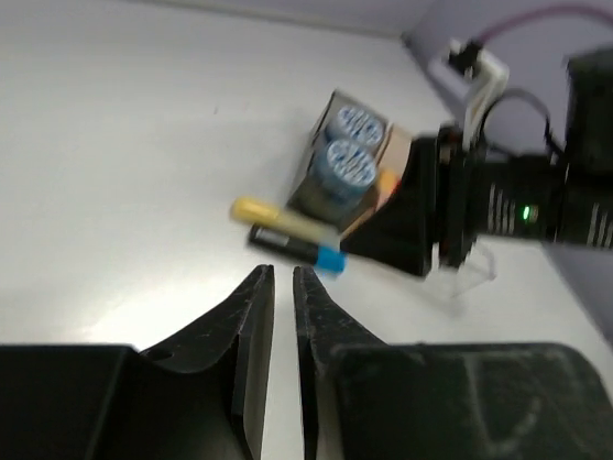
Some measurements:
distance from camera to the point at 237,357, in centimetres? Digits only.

7.6

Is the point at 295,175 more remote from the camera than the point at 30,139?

yes

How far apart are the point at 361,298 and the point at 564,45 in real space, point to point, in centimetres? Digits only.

52.8

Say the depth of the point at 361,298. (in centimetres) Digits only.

45.8

